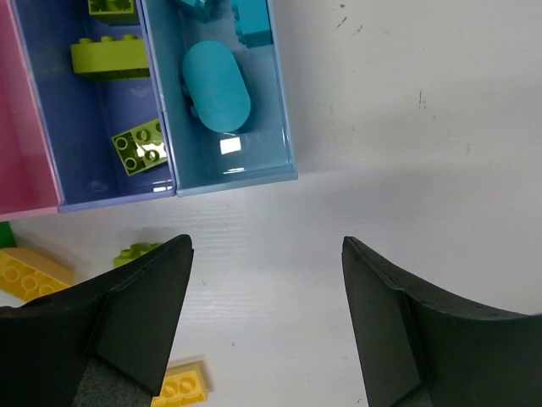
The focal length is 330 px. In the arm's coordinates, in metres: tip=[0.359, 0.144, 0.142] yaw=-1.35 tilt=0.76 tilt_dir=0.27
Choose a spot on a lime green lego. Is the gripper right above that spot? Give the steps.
Lime green lego: pixel (140, 147)
Where the gripper would land: (280, 207)
Offset right in the image ≈ -0.103 m
Offset up in the image ≈ 0.048 m
Image right, in the arm's axes = (cos(yaw), sin(yaw)) = (cos(-1.35), sin(-1.35)) = (0.219, -0.976)
Image up, in the arm's axes = (-sin(yaw), cos(yaw)) = (0.976, 0.219)
Move = offset right × image right + offset up × image up = -0.103 × (0.219, -0.976) + 0.048 × (0.976, 0.219) = (0.024, 0.111) m
Target = tip + move = (0.359, 0.144) + (0.024, 0.111) = (0.383, 0.255) m
Length of the move = √(0.024² + 0.111²) = 0.114 m
Lined up (within 0.02 m)? 0.114 ≥ 0.02, so no
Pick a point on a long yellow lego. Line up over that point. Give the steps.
Long yellow lego: pixel (30, 275)
Where the gripper would land: (280, 207)
Offset right in the image ≈ -0.201 m
Offset up in the image ≈ -0.054 m
Image right, in the arm's axes = (cos(yaw), sin(yaw)) = (cos(-1.35), sin(-1.35)) = (0.219, -0.976)
Image up, in the arm's axes = (-sin(yaw), cos(yaw)) = (0.976, 0.219)
Move = offset right × image right + offset up × image up = -0.201 × (0.219, -0.976) + (-0.054) × (0.976, 0.219) = (-0.097, 0.184) m
Target = tip + move = (0.359, 0.144) + (-0.097, 0.184) = (0.262, 0.328) m
Length of the move = √((-0.097)² + 0.184²) = 0.208 m
Already lined up (within 0.02 m)? 0.208 ≥ 0.02, so no
